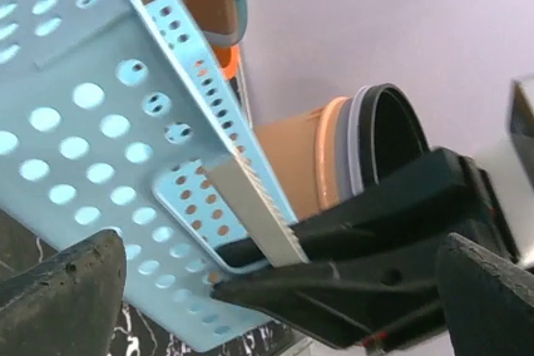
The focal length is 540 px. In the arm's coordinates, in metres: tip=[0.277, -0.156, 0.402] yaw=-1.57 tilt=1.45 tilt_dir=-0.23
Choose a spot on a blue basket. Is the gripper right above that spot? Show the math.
Blue basket: at (80, 120)
Going straight down, the gripper lands: left of the picture
Error right in the picture: about -0.025 m (as if seen from straight overhead; perspective puts the point's pixel right of the landing spot)
Error up in the picture: about 0.040 m
Picture right, in the arm's axes = (cos(yaw), sin(yaw)) = (cos(-1.57), sin(-1.57)) = (0.001, -1.000)
Picture up, in the arm's axes = (-sin(yaw), cos(yaw)) = (1.000, 0.001)
Move = error right * picture right + error up * picture up = -0.025 * (0.001, -1.000) + 0.040 * (1.000, 0.001) = (0.040, 0.025) m
Target = tip + move = (0.277, -0.156) + (0.040, 0.025) = (0.317, -0.131) m
Length of the move = sqrt(0.040^2 + 0.025^2) = 0.047 m
Lined up (within 0.02 m)? 0.047 >= 0.02, so no
